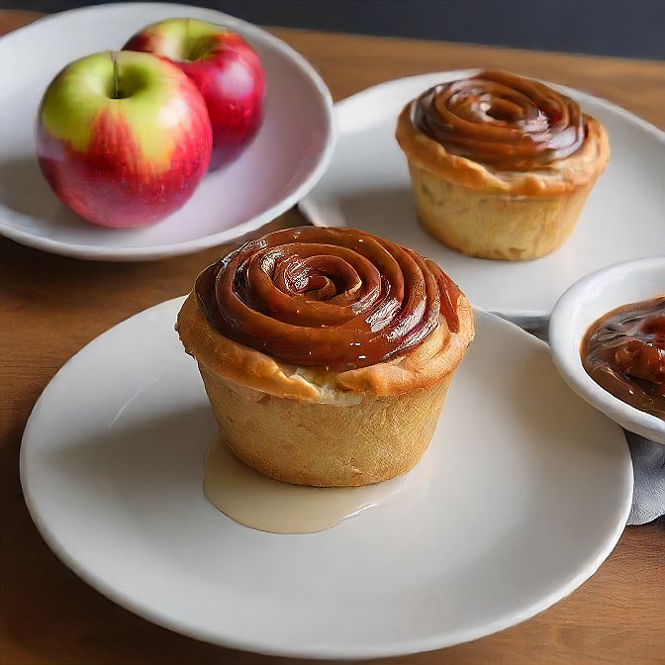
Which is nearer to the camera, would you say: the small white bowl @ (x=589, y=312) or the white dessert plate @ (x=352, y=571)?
the white dessert plate
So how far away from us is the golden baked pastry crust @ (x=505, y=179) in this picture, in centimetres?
58.1 centimetres
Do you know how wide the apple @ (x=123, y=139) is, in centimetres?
6.8 centimetres
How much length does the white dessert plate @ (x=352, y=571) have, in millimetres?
183 millimetres
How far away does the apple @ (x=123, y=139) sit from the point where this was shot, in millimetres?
566 millimetres
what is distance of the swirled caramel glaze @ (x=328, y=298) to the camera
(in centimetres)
47.0 centimetres
